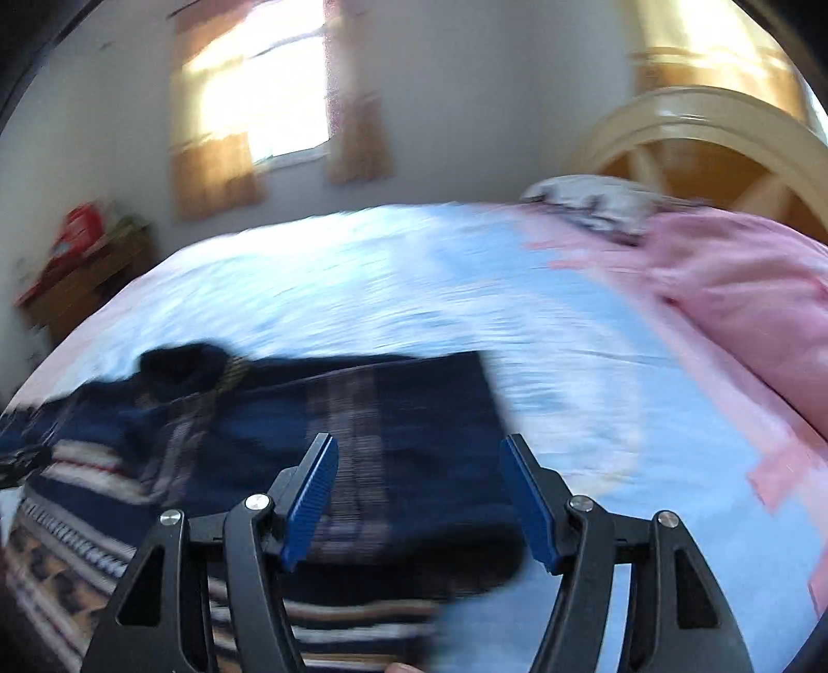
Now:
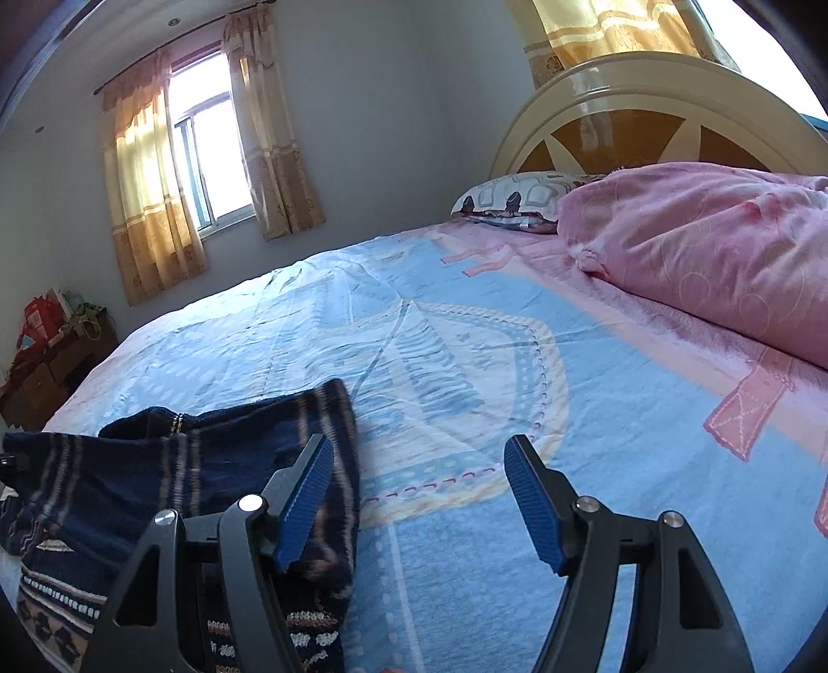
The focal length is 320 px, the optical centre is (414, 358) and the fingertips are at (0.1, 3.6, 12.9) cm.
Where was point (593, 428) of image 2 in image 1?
[661, 455]
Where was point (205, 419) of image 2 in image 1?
[263, 367]
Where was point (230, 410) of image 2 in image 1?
[293, 362]
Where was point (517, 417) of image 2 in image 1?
[596, 428]
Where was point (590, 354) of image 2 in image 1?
[662, 382]
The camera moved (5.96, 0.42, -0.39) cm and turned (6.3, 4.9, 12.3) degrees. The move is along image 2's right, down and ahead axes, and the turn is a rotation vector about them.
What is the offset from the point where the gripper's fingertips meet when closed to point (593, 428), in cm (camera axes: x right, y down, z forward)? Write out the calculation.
In image 1: (661, 455)
Lens distortion: too large to triangulate
Depth ≈ 18.7 cm
Right of the camera ≈ 12.0 cm
Down from the camera ≈ 4.8 cm
From the fingertips = (right, down, depth) - fingertips = (12.0, 4.8, 18.7) - (0.1, 3.6, 12.9) = (11.9, 1.2, 5.8) cm
Is that point where the fingertips would close? no
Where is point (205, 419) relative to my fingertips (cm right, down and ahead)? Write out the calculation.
In image 1: (263, 367)
Lens distortion: too large to triangulate
Depth ≈ 25.4 cm
Right of the camera ≈ -20.0 cm
Down from the camera ≈ 5.8 cm
From the fingertips = (right, down, depth) - fingertips = (-20.0, 5.8, 25.4) - (0.1, 3.6, 12.9) = (-20.1, 2.2, 12.5) cm
Is that point where the fingertips would close? no
